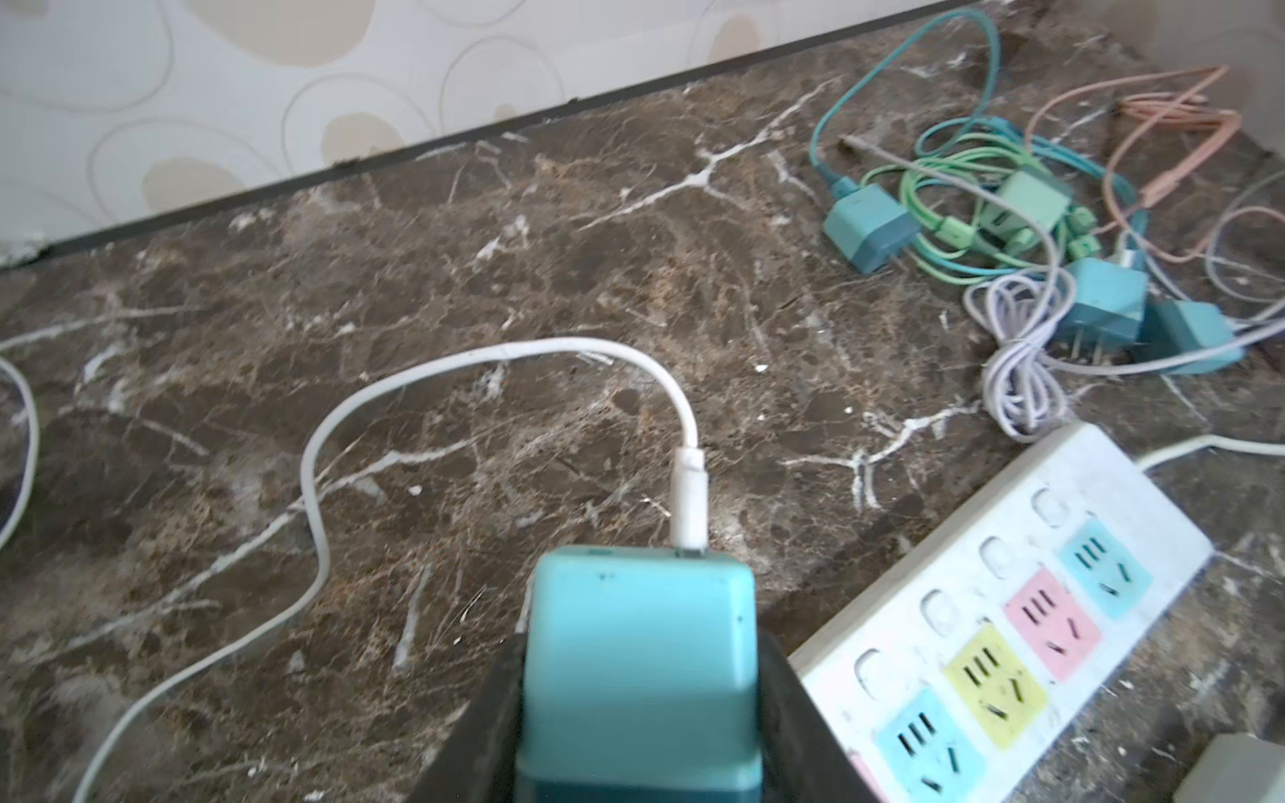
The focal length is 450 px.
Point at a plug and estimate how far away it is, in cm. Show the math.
Position in the image: (872, 227)
Endpoints: (843, 196), (893, 253)
Size in the image = √((893 − 843)² + (253 − 196)²) = 76 px
Physical size ≈ 5.0 cm
Depth = focal length × physical size / size in the image = 450 × 5.0 / 76 = 29.6 cm
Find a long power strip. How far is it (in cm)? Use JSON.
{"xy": [957, 664], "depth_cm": 19.4}
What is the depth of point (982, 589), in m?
0.21
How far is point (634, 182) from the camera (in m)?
0.33
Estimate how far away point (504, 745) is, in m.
0.07
